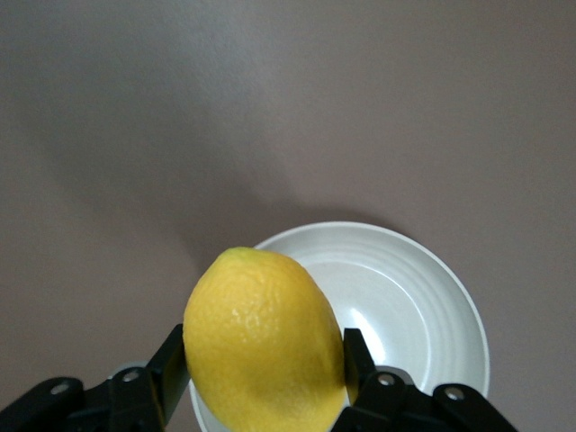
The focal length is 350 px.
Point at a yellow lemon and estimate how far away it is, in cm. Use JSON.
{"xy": [265, 343], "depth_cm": 12.3}
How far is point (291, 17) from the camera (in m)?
0.25
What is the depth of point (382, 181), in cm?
25.1
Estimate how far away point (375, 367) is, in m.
0.12
